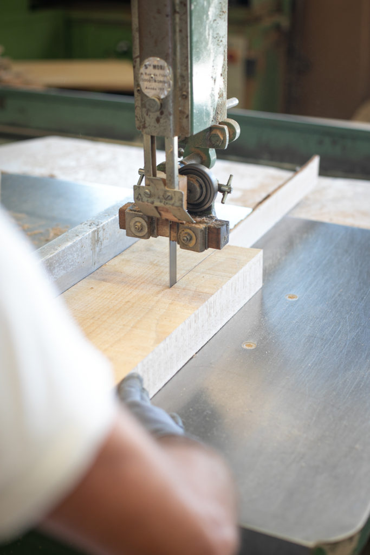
Pixel column 357, row 455 and the rubber roller wheel seen at column 199, row 186 are 0.47 m apart.
Relative to the camera, the rubber roller wheel sits at a depth of 1.45 m.
The additional distance from the camera to the wood plank being cut seen at column 158, row 308, beyond the gray work glove seen at column 146, row 409, is 0.24 m.
When pixel column 32, row 438 and pixel column 220, row 40 are compared by distance to the camera, the closer is pixel column 32, row 438.
In camera coordinates, pixel column 357, row 455 has a depth of 1.27 m.
Pixel column 331, row 260 is at a depth of 1.81 m.
As the crow flies, the gray work glove seen at column 146, row 409 to the wood plank being cut seen at column 158, row 308 is 0.27 m.
As the crow flies, pixel column 32, row 438 to pixel column 220, row 40 is 0.75 m.
